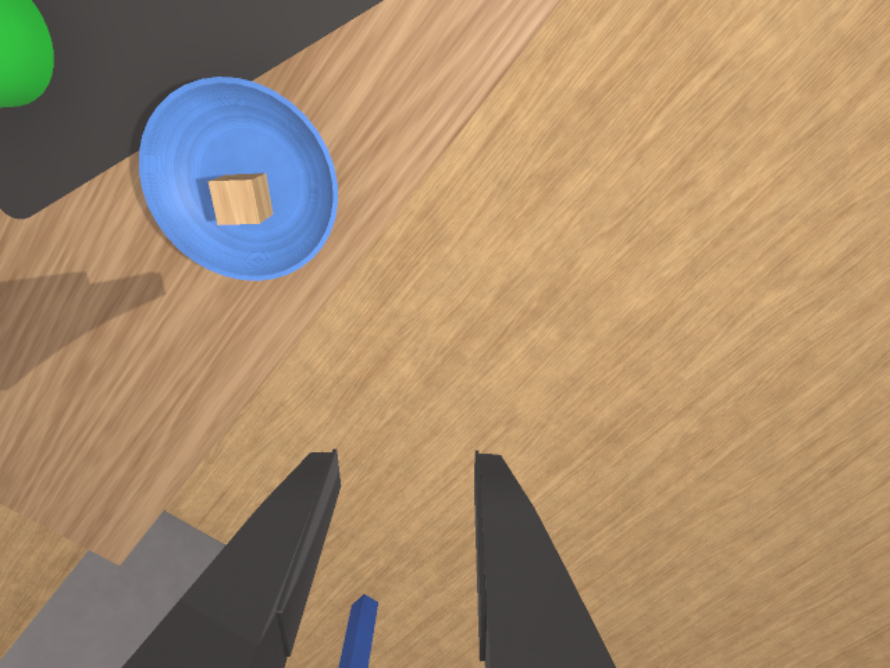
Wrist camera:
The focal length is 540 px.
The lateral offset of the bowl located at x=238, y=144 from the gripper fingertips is 124 mm left.
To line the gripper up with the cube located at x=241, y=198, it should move 117 mm left and 13 mm up.
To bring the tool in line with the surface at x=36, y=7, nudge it left.
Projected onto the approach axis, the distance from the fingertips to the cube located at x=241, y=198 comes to 225 mm.
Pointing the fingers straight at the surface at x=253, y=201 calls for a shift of 110 mm left and 11 mm up.
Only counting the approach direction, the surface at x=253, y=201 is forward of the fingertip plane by 225 mm.
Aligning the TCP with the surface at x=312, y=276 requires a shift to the left.
